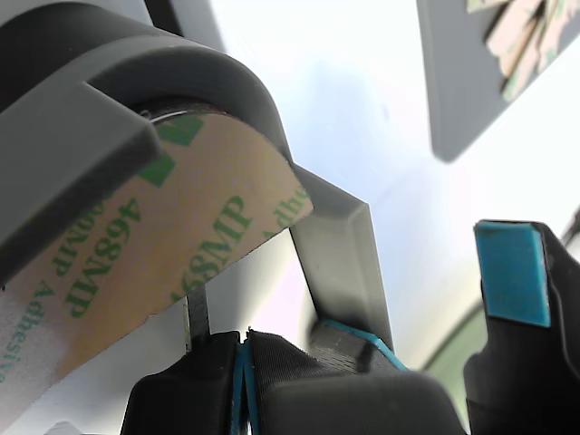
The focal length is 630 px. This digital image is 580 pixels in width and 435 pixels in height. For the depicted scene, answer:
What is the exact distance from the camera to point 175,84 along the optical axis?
4.12 inches

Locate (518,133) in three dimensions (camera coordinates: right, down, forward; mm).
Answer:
(163, -73, 433)

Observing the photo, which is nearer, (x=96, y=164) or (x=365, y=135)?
(x=96, y=164)

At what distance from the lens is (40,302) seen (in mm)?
95

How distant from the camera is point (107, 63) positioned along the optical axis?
0.309ft

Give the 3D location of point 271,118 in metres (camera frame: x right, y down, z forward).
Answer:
(-0.006, -0.023, 0.125)

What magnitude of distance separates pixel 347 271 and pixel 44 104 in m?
0.075

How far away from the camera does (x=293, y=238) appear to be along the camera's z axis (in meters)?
0.138

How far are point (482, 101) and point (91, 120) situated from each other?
1.080 ft

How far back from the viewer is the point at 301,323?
155mm

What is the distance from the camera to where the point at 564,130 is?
0.503 m

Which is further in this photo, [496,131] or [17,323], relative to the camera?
[496,131]

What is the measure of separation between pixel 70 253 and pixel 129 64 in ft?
0.106

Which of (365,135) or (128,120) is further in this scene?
(365,135)

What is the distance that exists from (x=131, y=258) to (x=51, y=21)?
0.059 metres

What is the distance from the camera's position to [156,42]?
10.1cm

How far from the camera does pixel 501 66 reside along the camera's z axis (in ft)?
1.199

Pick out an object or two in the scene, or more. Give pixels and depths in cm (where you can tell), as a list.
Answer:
- grey fixture (82, 99): 8.7 cm
- dark mat (470, 82): 35.0 cm
- protective film (153, 264)
